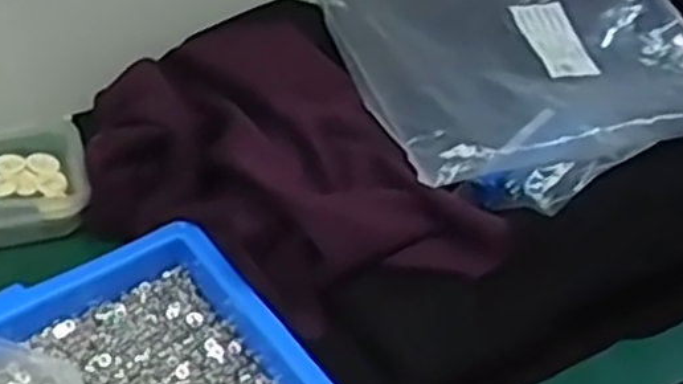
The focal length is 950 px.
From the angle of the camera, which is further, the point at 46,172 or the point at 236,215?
the point at 46,172

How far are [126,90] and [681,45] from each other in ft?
1.26

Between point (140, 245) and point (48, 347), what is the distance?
0.08 meters

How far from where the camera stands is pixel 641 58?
66.5 centimetres

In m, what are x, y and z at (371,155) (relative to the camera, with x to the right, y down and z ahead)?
(0.016, -0.020, 0.528)

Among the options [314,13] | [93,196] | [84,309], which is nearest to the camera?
[84,309]

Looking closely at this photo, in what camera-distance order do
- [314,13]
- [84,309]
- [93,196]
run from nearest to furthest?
[84,309] < [93,196] < [314,13]

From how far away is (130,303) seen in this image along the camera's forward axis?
0.52m

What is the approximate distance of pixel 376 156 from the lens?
1.732 ft

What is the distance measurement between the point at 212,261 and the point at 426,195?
0.12 metres

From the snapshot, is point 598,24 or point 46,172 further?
point 598,24

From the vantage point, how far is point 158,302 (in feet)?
1.70

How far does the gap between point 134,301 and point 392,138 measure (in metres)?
0.17

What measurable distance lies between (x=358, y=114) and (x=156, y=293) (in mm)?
157

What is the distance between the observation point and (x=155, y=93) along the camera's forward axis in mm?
575

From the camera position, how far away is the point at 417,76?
1.923 feet

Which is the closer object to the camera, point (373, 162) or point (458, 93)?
point (373, 162)

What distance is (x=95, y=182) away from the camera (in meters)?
0.56

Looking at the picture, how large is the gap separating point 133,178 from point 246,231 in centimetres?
9.1

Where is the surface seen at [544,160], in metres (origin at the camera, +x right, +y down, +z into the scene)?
(0.116, -0.018, 0.556)

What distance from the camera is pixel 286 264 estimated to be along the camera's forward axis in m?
0.50

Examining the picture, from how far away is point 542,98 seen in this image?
0.60 metres

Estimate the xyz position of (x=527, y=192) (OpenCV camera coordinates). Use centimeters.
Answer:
(10.5, 0.0, 54.9)
